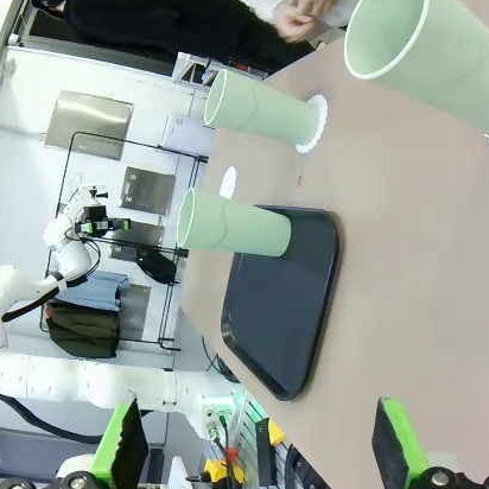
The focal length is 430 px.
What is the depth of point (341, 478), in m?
0.444
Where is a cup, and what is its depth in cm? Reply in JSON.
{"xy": [217, 223], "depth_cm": 58.4}
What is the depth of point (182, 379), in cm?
106.3
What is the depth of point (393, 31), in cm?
25.8
